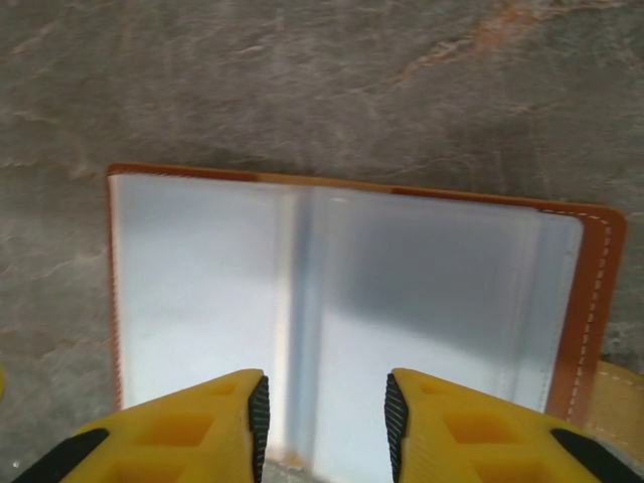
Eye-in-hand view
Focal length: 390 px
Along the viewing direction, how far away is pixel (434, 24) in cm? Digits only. 10.5
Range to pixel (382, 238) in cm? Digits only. 11.0
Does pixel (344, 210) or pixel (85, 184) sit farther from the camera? pixel (85, 184)
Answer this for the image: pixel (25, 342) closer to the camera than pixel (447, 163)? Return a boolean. False
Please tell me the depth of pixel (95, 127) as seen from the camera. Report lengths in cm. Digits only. 15.0
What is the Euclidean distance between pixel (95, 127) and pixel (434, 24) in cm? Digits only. 12.7
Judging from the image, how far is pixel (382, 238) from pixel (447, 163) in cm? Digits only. 2.8
